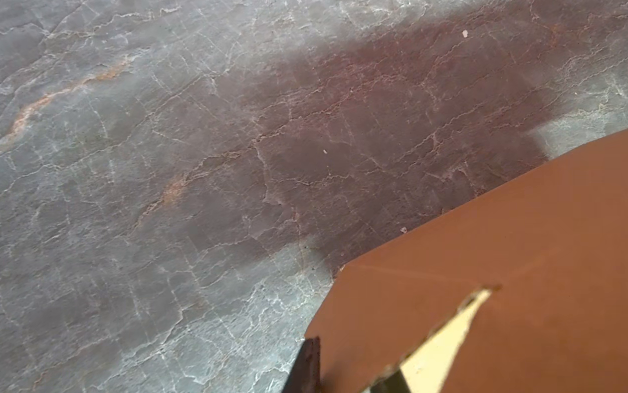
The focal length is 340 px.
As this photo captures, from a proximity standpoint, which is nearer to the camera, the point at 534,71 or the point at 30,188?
the point at 30,188

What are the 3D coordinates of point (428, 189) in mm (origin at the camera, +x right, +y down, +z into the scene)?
(88, -6, 251)

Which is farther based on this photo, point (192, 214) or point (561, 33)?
point (561, 33)

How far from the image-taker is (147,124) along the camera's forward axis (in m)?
0.25

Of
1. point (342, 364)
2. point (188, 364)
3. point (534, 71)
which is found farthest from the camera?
point (534, 71)

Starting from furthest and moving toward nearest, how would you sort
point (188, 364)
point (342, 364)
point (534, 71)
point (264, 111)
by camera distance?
1. point (534, 71)
2. point (264, 111)
3. point (188, 364)
4. point (342, 364)

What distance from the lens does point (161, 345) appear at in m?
0.22

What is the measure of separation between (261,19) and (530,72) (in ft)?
0.80

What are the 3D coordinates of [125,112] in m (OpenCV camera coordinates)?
(-0.134, -0.058, 0.253)

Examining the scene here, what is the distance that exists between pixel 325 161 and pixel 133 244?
137mm

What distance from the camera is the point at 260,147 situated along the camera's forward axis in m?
0.25

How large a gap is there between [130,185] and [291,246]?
4.54 inches

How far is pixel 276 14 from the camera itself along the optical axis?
0.28 meters

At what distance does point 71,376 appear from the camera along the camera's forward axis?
216mm

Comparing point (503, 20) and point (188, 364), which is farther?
point (503, 20)

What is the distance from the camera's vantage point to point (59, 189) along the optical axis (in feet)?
0.79

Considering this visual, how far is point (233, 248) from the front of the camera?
0.773 ft

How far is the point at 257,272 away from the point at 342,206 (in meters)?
0.07

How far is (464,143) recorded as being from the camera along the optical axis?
261 mm

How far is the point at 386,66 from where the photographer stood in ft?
0.90

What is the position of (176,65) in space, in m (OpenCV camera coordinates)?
(-0.105, -0.096, 0.264)

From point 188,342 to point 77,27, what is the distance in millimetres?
233

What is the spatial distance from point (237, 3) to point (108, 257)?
8.04 inches
